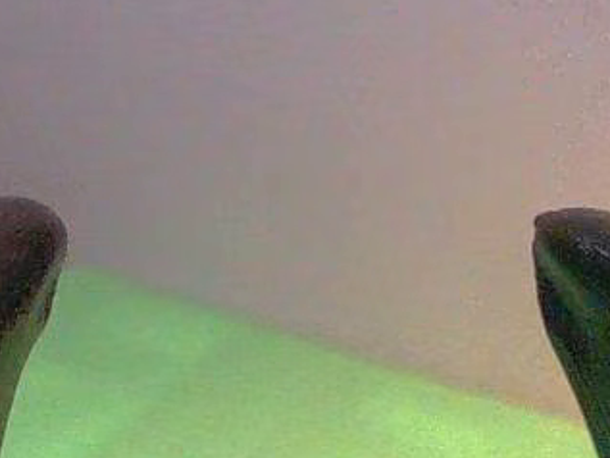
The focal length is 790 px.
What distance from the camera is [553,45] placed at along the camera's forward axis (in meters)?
0.53

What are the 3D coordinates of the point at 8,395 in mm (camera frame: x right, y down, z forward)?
(-33, 18, 85)

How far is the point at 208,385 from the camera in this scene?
24.16 inches

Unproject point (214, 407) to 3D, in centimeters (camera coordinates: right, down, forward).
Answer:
(-6.8, 13.2, 58.8)

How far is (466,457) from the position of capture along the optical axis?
1.837 feet

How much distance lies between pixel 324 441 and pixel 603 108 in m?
0.29

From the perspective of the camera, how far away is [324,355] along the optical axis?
0.67 m

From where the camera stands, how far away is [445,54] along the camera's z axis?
1.845 ft

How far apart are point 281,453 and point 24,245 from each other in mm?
485

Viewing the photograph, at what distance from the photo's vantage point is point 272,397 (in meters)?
0.60

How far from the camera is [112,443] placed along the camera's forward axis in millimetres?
538

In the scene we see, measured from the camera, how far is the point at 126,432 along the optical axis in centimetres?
55.3

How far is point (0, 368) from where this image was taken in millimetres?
80

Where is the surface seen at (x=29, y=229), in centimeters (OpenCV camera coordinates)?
(-3.2, 0.0, 8.8)
